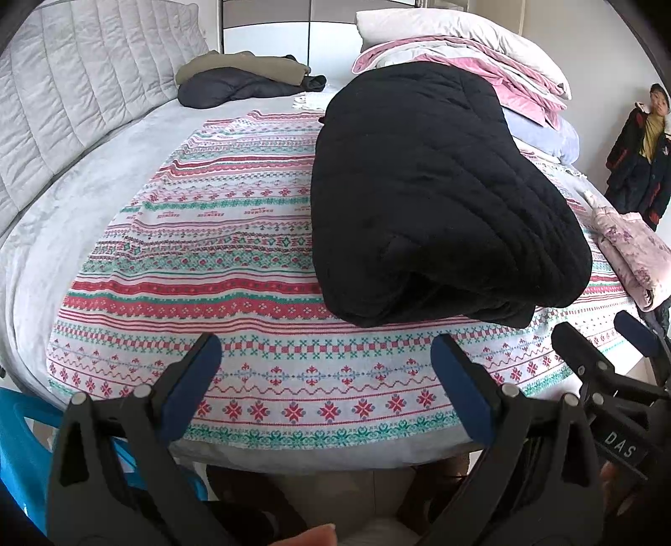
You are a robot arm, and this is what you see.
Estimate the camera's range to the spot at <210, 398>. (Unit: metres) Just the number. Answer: 0.181
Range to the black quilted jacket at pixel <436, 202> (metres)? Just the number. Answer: 0.138
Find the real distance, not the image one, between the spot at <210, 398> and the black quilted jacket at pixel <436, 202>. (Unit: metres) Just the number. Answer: 0.223
